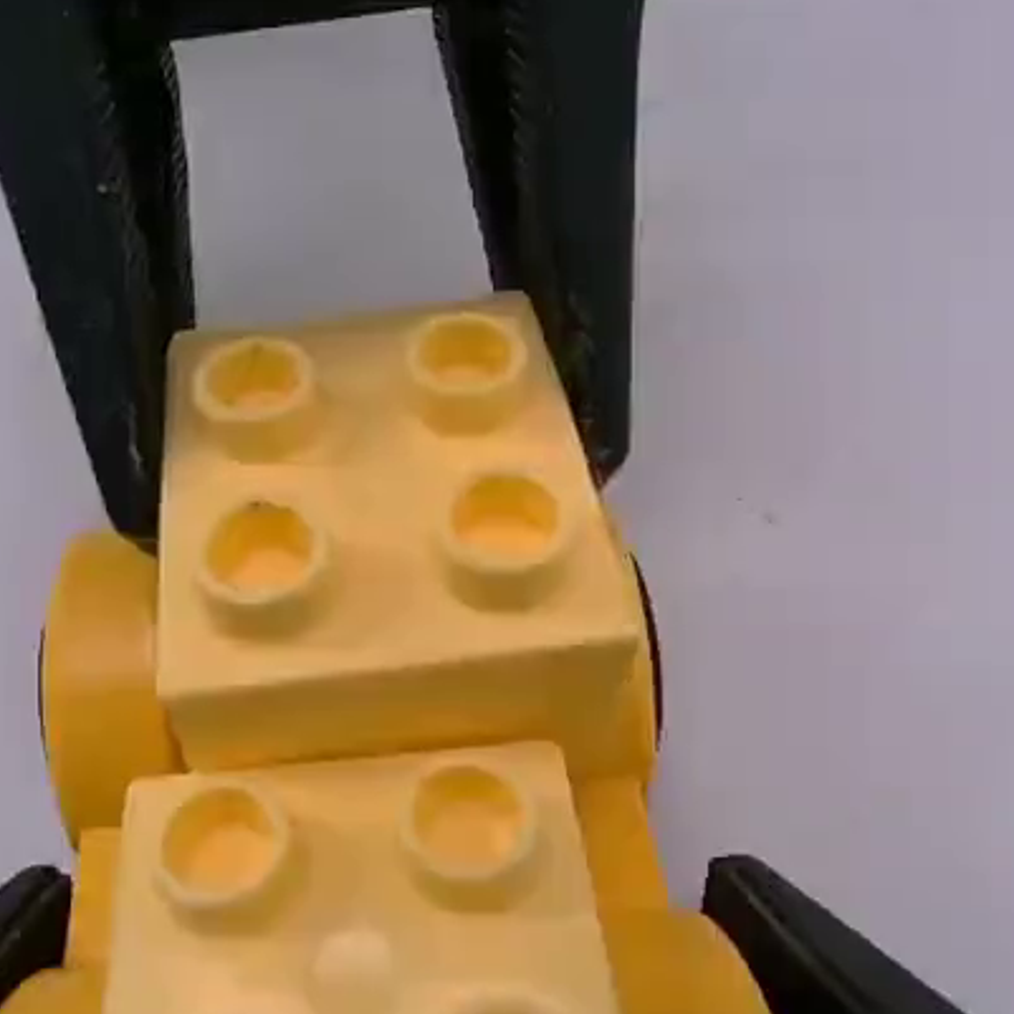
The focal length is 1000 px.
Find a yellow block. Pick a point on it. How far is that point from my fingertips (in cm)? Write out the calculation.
Where the fingertips would meet: pixel (394, 919), depth ≈ 9.5 cm
Yellow block: pixel (107, 734), depth ≈ 8.7 cm
Forward = object depth - fingertip depth = 8.7 - 9.5 = -0.8 cm
Right of the fingertips ≈ -2.5 cm
Down from the fingertips ≈ -1.9 cm
Distance = √(forward² + right² + down²) = √((-0.8)² + (-2.5)² + (-1.9)²) = 3.2 cm
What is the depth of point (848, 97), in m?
0.21
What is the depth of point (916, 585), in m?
0.13
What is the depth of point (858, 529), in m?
0.14
